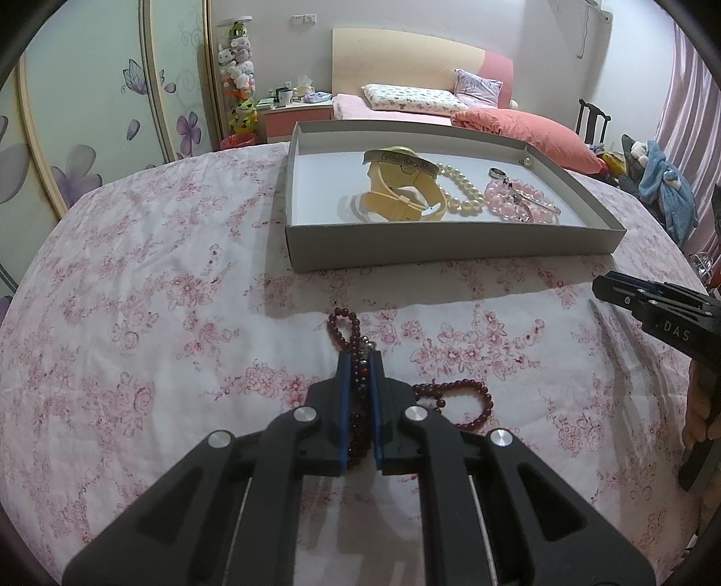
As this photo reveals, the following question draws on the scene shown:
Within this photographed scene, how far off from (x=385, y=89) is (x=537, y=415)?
1939 mm

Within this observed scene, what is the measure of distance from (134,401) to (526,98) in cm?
291.0

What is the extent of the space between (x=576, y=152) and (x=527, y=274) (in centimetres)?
133.6

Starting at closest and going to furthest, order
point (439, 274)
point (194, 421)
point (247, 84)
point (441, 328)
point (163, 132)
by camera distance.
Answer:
point (194, 421) → point (441, 328) → point (439, 274) → point (163, 132) → point (247, 84)

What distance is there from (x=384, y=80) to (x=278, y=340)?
2.116 m

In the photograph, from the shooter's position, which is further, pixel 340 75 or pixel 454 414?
pixel 340 75

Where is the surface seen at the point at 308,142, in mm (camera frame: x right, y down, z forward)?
(-57, -169, 272)

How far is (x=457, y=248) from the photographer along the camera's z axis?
16.5 cm

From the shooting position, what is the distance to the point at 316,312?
0.147 m

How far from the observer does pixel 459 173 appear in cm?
24.8

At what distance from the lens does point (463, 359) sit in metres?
0.132

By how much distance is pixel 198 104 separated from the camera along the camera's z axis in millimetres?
1258

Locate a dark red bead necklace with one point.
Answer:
(486, 399)

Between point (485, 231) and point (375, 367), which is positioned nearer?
point (375, 367)

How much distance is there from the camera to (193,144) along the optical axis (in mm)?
1285

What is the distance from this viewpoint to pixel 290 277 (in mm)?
161

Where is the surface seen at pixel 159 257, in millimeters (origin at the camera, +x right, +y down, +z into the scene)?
(-152, -28, 169)

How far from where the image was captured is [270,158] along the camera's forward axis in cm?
27.1

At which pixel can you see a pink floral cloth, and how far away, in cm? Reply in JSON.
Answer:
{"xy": [134, 293], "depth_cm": 14.6}
